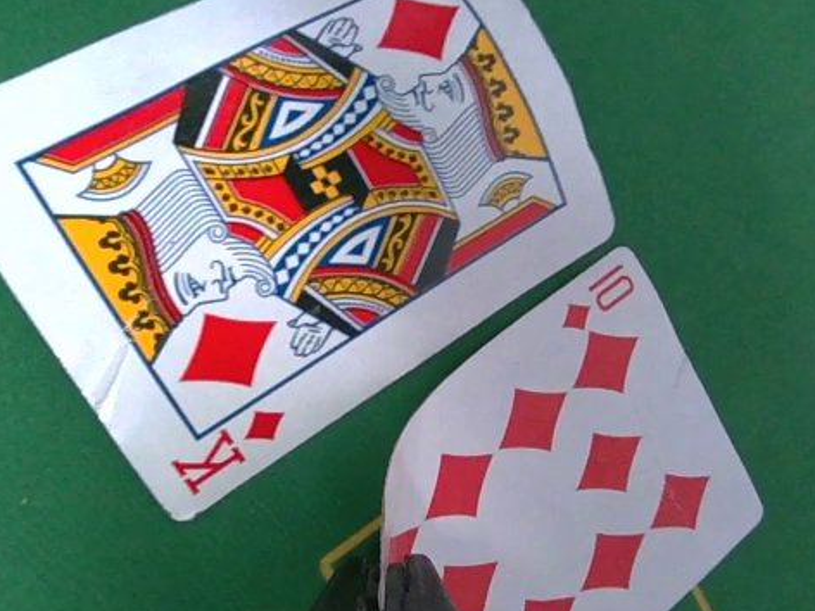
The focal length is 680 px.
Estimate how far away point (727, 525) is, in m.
0.13
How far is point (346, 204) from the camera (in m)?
0.10
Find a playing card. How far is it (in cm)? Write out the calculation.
Position in the image: (252, 201)
Endpoints: (39, 330), (522, 5)
Apparent size = sqrt((522 - 39)^2 + (330 - 5)^2) = 582 px
True size ≈ 8.8 cm
Distance = focal length * true size / apparent size = 680 * 8.8 / 582 = 10.3 cm
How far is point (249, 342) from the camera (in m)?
0.10
